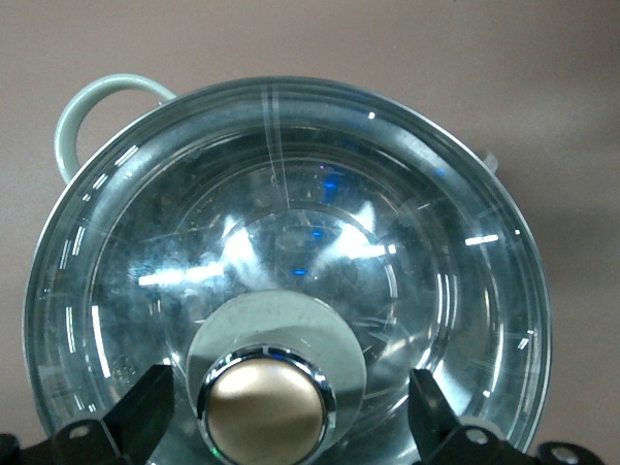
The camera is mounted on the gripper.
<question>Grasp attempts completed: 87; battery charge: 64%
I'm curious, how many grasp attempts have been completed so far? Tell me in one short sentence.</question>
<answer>So far, 87 grasp attempts have been completed.</answer>
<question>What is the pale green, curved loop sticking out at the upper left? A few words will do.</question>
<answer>A pot handle.</answer>
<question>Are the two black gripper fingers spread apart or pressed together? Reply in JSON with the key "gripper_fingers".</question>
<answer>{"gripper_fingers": "spread apart"}</answer>
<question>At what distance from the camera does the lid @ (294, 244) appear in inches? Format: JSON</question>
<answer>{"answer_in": 7.9}</answer>
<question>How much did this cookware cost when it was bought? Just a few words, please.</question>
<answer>Can't tell from the photo.</answer>
